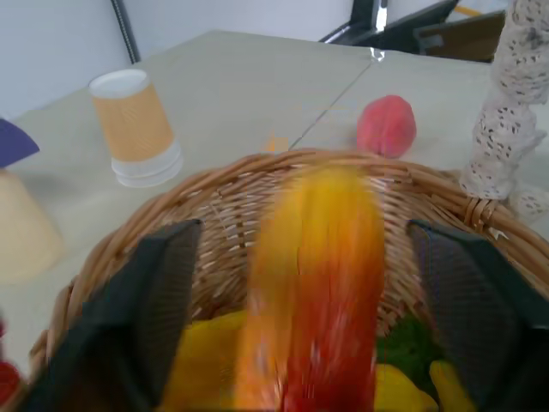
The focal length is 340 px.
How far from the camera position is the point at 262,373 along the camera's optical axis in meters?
0.099

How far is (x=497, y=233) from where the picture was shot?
0.147 m

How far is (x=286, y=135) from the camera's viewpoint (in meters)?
0.401

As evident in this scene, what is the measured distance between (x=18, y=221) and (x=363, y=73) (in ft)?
1.611

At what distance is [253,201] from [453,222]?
11.6cm

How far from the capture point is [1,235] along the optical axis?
254mm

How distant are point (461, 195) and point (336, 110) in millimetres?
310

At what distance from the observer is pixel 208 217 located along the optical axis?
21.1 cm

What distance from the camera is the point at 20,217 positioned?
260 millimetres

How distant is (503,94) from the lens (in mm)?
129

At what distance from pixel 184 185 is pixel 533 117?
0.166 m

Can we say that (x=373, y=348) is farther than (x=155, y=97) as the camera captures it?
No

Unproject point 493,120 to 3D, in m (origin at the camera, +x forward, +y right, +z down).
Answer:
(0.136, 0.089, -0.035)

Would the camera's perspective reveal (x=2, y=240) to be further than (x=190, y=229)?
Yes

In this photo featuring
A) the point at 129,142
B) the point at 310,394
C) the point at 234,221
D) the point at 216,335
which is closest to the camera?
the point at 310,394

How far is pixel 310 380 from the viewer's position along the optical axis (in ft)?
0.312

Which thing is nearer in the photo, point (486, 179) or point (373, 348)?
point (373, 348)

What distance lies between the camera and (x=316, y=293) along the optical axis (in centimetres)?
10.1

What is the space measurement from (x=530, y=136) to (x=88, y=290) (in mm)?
192

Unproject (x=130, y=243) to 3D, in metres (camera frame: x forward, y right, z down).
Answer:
(0.167, -0.071, 0.018)

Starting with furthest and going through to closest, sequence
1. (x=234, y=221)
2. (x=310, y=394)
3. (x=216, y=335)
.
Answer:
(x=234, y=221) > (x=216, y=335) > (x=310, y=394)

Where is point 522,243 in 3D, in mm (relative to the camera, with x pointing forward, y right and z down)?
(138, 103, 15)

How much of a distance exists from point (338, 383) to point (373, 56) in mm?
613
